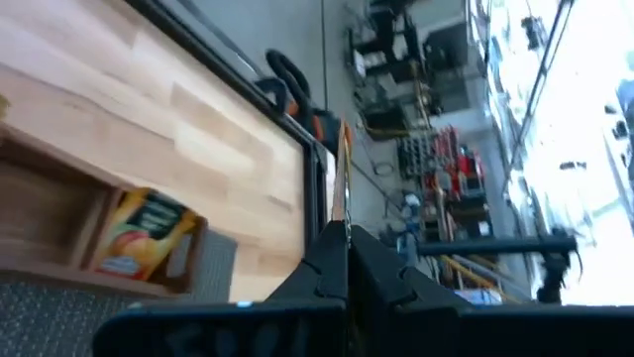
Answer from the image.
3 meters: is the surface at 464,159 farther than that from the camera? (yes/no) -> yes
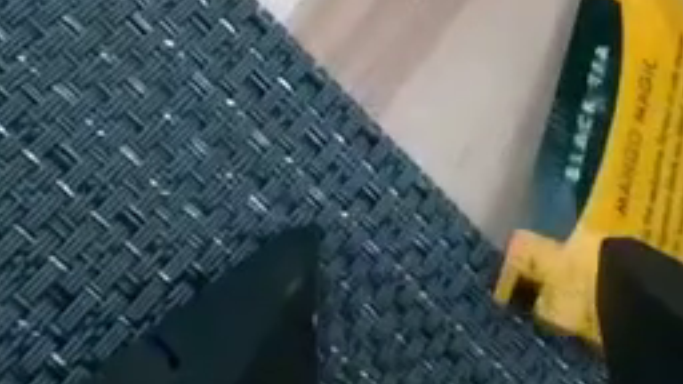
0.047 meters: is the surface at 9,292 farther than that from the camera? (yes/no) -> yes
